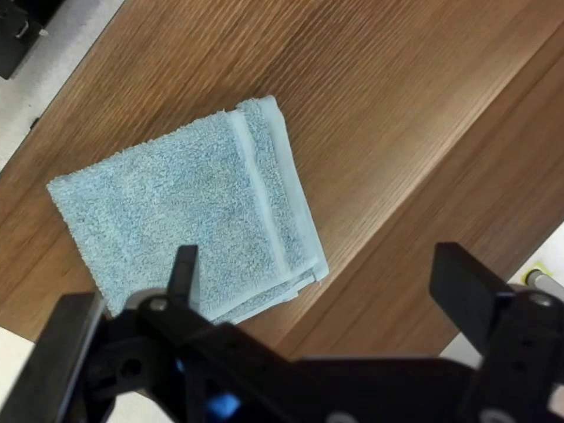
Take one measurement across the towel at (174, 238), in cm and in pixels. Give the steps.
Actual span: about 17.3 cm
Edge pixels: (91, 273), (301, 186)
Span in pixels = sqrt((301 - 91)^2 + (273 - 186)^2) = 227 px
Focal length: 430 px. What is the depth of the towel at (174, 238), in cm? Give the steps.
Distance from the camera = focal length * actual span / span in pixels = 430 * 17.3 / 227 = 32.8 cm
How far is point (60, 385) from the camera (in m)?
0.082
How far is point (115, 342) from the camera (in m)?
0.103
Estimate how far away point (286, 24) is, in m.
0.317
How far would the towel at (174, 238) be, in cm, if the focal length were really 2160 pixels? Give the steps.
Distance from the camera = focal length * actual span / span in pixels = 2160 * 17.3 / 227 = 164.6 cm
